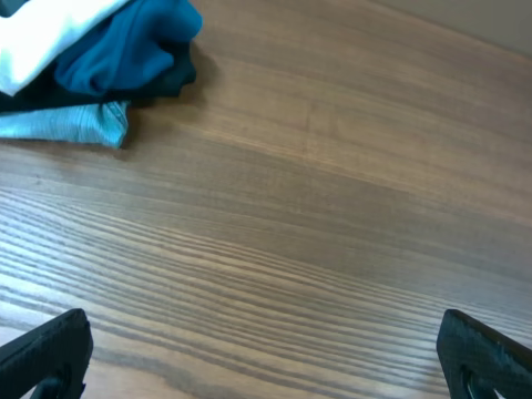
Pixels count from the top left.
**how far left right up down to get on the white cloth at 14,43
(in millimeters) Use a full sentence.**
Depth aside, aligning with the white cloth at 14,43 needs a move of 197 millimeters left and 60 millimeters up.

**How far is the white cloth at 14,43 in front of your fingers, counting only the gripper's forward direction (millimeters)? Use a full sentence.**
The axial distance from the jaws to the white cloth at 14,43 is 231 millimeters.

